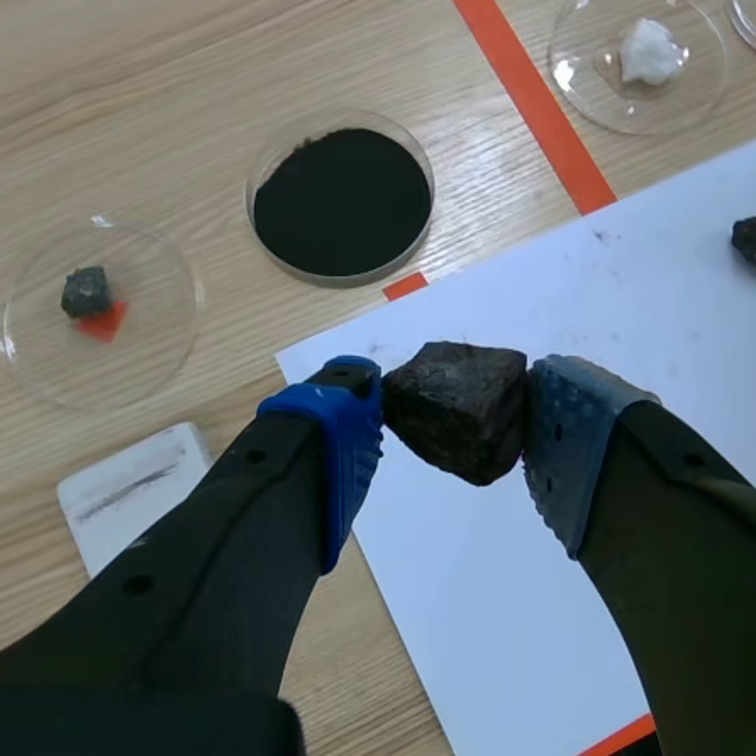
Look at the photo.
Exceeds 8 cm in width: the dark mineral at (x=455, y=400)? Nope
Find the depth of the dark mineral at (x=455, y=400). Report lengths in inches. Roughly 5.3 in
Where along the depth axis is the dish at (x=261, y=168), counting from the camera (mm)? Roughly 324 mm
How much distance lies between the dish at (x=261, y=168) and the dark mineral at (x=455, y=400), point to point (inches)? Roughly 9.2 in
